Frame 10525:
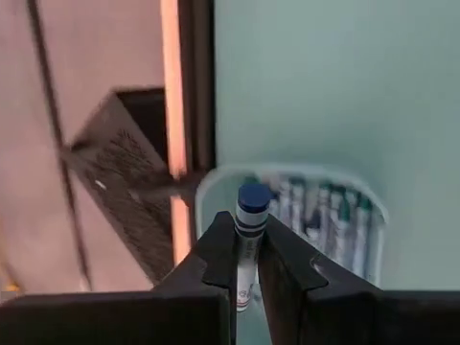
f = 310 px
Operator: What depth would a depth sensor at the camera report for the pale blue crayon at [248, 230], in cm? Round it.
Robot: roughly 8 centimeters
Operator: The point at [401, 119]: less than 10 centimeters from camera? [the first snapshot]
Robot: no
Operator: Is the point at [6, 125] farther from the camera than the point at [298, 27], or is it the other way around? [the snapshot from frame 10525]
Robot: the point at [6, 125]
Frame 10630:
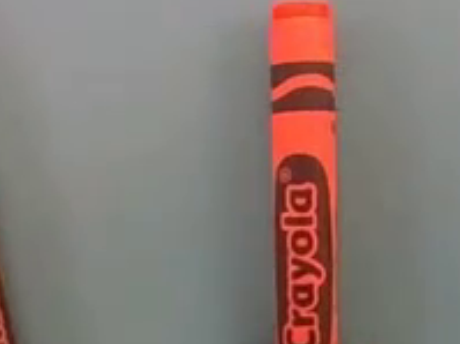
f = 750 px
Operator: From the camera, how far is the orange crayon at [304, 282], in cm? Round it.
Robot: roughly 9 centimeters
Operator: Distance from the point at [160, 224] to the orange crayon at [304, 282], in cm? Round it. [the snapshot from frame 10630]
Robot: roughly 2 centimeters
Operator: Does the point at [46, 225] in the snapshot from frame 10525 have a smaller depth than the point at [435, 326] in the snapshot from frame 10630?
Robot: no
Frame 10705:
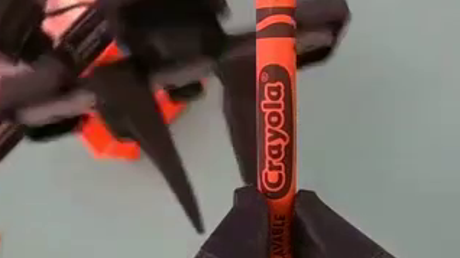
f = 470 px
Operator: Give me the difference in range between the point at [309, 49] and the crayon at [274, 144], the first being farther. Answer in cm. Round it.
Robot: roughly 17 centimeters
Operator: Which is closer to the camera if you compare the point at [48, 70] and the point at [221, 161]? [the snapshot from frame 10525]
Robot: the point at [221, 161]
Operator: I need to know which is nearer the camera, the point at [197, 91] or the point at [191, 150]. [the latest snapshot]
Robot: the point at [197, 91]
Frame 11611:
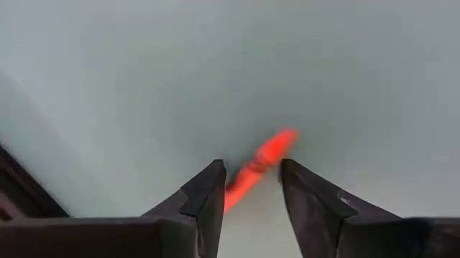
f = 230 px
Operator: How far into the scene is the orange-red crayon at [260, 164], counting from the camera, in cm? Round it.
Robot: roughly 10 centimeters
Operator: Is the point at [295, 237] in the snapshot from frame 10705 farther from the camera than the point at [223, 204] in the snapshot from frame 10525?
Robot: no
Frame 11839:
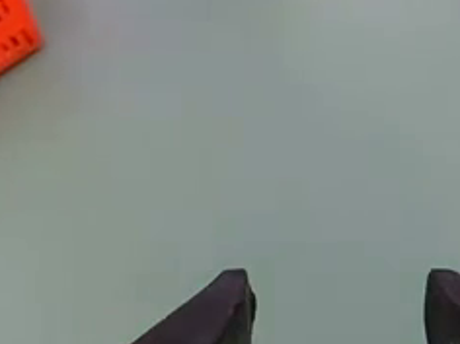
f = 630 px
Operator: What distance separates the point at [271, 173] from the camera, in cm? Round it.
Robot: roughly 27 centimeters
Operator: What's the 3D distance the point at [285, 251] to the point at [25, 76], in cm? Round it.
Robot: roughly 20 centimeters
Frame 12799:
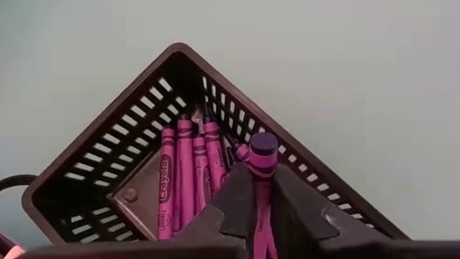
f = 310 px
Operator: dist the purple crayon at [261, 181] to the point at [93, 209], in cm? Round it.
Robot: roughly 13 centimeters
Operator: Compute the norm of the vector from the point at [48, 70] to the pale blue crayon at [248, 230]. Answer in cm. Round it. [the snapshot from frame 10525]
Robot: roughly 151 centimeters
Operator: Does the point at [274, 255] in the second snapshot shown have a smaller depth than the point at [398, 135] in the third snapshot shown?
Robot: yes
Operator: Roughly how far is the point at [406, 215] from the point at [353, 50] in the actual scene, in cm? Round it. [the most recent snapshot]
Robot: roughly 12 centimeters
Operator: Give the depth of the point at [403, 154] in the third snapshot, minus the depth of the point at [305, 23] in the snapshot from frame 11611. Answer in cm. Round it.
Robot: 32 centimeters
